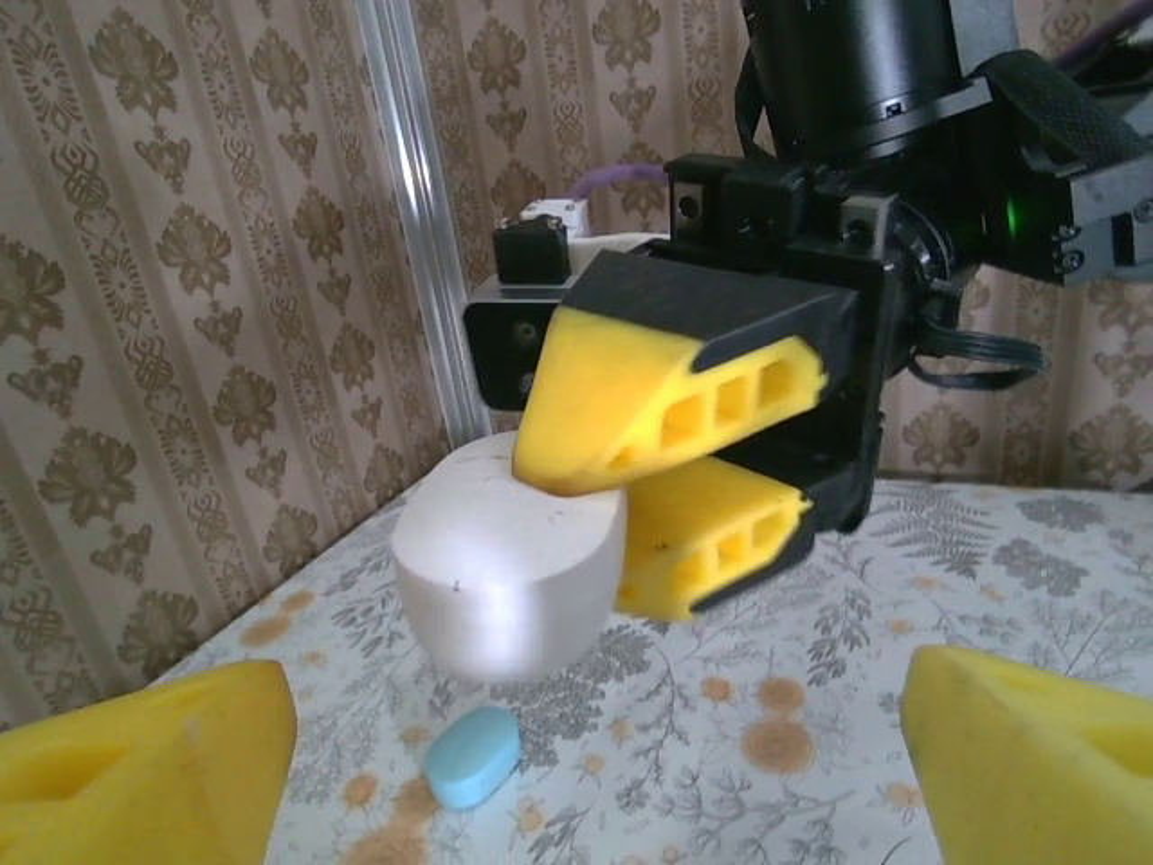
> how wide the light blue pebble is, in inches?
2.3 inches.
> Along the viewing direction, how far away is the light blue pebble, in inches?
15.1 inches.
